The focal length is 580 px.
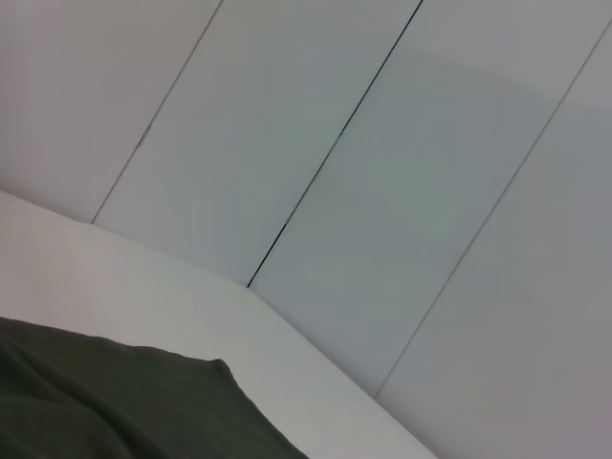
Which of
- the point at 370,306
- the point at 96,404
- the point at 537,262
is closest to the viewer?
the point at 96,404

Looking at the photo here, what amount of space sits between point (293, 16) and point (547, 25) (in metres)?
0.455

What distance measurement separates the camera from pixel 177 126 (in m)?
1.011

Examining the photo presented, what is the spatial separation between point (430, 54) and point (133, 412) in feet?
3.157

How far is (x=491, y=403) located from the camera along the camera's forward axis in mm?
893

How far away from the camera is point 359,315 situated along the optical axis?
1081 millimetres

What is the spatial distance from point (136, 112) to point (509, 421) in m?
0.752

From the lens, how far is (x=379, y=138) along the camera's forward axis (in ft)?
3.901

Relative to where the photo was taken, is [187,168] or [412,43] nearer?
[187,168]

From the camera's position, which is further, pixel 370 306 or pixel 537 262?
pixel 370 306

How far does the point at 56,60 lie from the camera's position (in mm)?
856

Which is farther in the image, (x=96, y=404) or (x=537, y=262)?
(x=537, y=262)

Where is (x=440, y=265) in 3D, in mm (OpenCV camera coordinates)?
(245, 56, 1018)

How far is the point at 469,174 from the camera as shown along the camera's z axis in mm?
1043

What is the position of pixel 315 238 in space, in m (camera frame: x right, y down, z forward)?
(0.032, 0.010, 1.200)

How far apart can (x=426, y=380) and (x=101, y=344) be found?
1.941 feet

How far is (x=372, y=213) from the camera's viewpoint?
3.728 feet

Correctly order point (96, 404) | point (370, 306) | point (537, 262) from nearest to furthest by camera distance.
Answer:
1. point (96, 404)
2. point (537, 262)
3. point (370, 306)

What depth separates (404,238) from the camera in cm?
107.8

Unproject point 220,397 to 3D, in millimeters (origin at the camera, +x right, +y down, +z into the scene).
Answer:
(-81, 167, 596)

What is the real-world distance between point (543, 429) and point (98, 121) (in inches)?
31.93

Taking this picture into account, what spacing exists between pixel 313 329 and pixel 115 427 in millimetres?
733

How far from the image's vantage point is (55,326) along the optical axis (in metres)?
0.546
